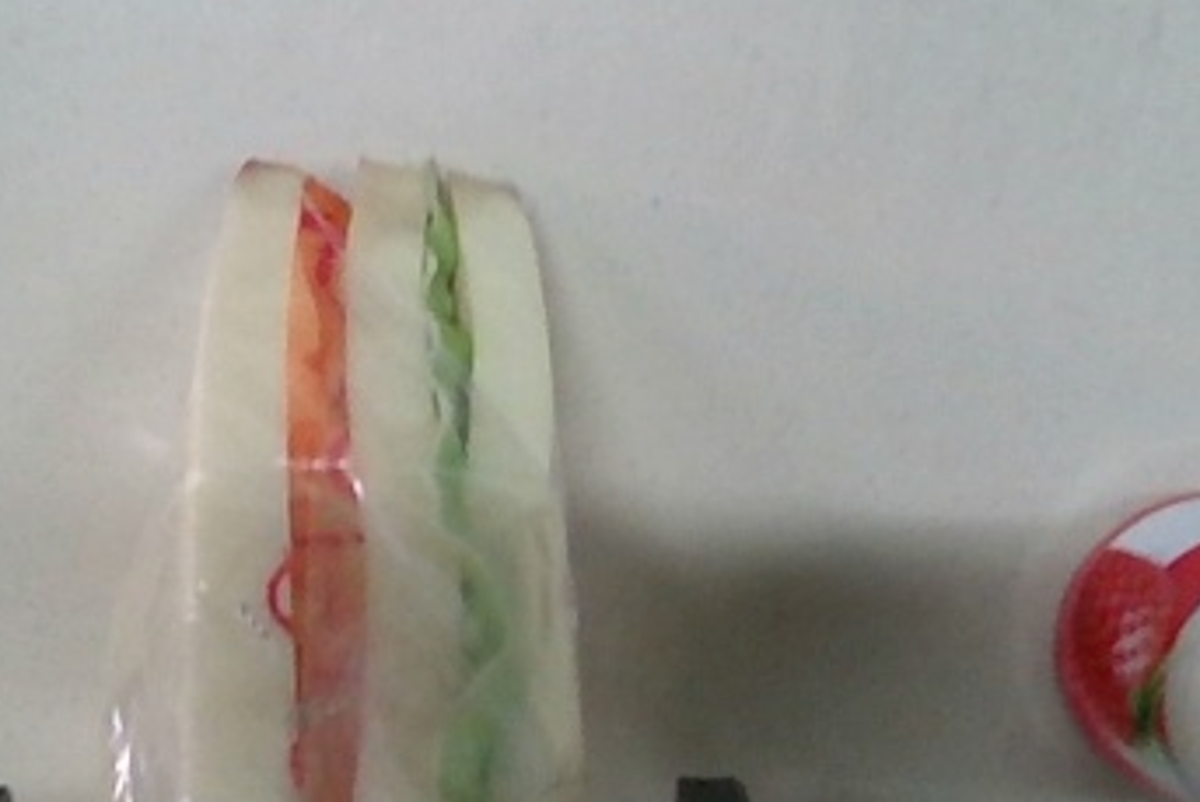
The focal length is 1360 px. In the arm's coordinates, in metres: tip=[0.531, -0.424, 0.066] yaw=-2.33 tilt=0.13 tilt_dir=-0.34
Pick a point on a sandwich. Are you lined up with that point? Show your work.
Sandwich: pixel (358, 691)
Going straight down, the gripper lands at: (333, 759)
Error right in the picture: about 0.005 m
Error up in the picture: about 0.014 m
Picture right, in the arm's axes = (cos(yaw), sin(yaw)) = (cos(-2.33), sin(-2.33)) = (-0.688, -0.725)
Picture up, in the arm's axes = (-sin(yaw), cos(yaw)) = (0.725, -0.688)
Move = error right * picture right + error up * picture up = 0.005 * (-0.688, -0.725) + 0.014 * (0.725, -0.688) = (0.007, -0.013) m
Target = tip + move = (0.531, -0.424) + (0.007, -0.013) = (0.538, -0.437) m
Distance to move = sqrt(0.007^2 + (-0.013)^2) = 0.015 m
Lined up (within 0.02 m)? 0.015 < 0.02, so yes
